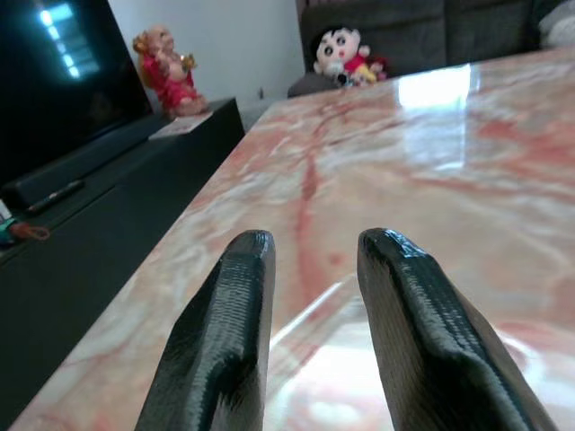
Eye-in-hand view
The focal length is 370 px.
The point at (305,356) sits 20.9 cm from the camera.
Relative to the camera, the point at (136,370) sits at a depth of 22.9 cm.
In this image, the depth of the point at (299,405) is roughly 18.3 cm.
